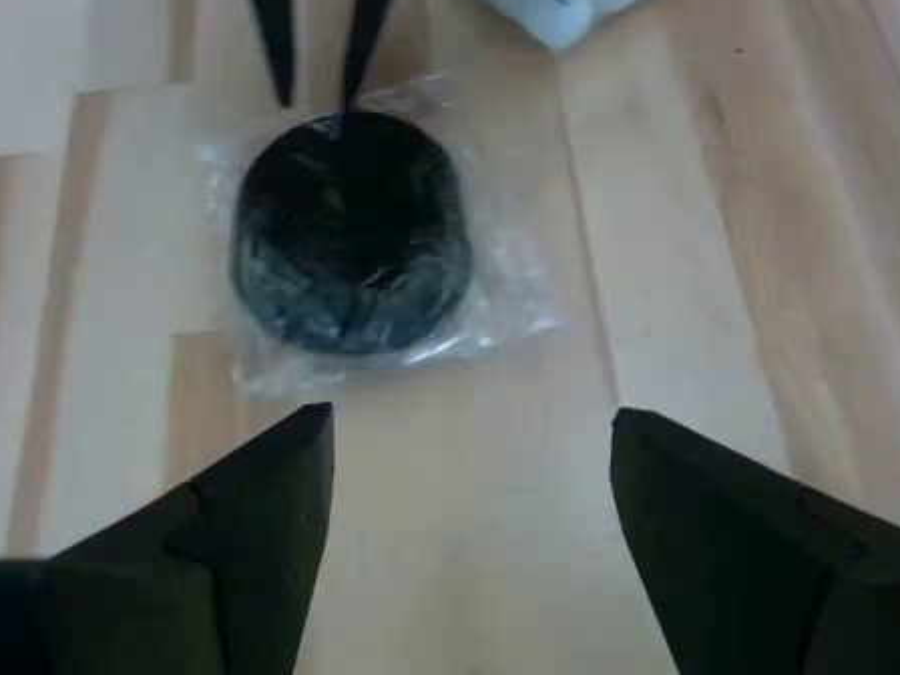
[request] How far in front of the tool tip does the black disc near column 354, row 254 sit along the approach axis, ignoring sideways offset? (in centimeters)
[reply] In the pointing direction, the distance still to close between the jaws and the black disc near column 354, row 254 is 10.3 centimeters.
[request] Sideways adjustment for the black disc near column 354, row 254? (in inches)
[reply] Relative to the jaws, the side-to-side position of the black disc near column 354, row 254 is 1.1 inches to the left.
